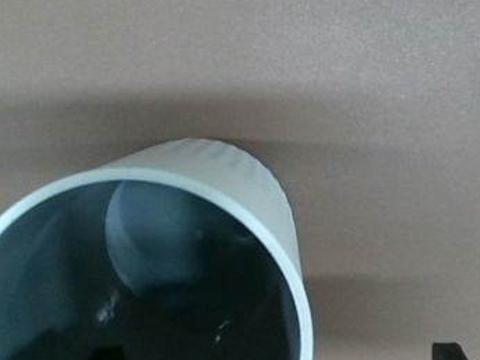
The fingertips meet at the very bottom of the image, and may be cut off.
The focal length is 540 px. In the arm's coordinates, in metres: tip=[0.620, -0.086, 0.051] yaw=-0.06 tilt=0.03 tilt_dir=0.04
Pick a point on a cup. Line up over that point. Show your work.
Cup: at (158, 254)
Spot straight below the gripper: (279, 356)
Offset right in the image ≈ -0.048 m
Offset up in the image ≈ 0.018 m
Image right, in the arm's axes = (cos(yaw), sin(yaw)) = (cos(-0.06), sin(-0.06)) = (0.998, -0.060)
Image up, in the arm's axes = (-sin(yaw), cos(yaw)) = (0.060, 0.998)
Move = offset right × image right + offset up × image up = -0.048 × (0.998, -0.060) + 0.018 × (0.060, 0.998) = (-0.047, 0.021) m
Goal = tip + move = (0.620, -0.086) + (-0.047, 0.021) = (0.573, -0.065) m
Length of the move = √((-0.047)² + 0.021²) = 0.051 m
Already lined up (within 0.02 m)? 0.051 ≥ 0.02, so no
